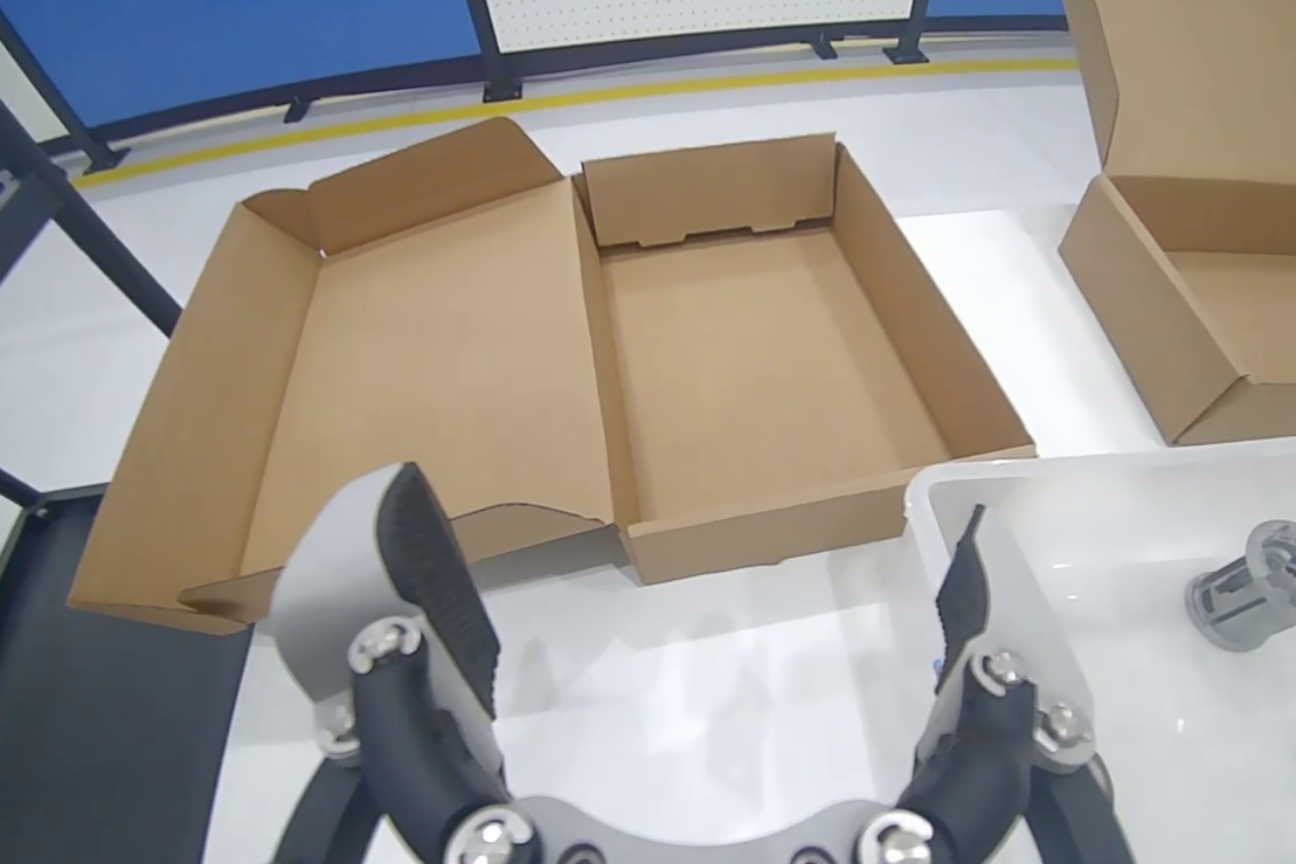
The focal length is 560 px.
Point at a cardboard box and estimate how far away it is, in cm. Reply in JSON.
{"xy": [713, 354], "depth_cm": 40.0}
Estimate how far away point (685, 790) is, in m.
0.261
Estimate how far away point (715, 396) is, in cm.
38.2
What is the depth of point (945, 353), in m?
0.334
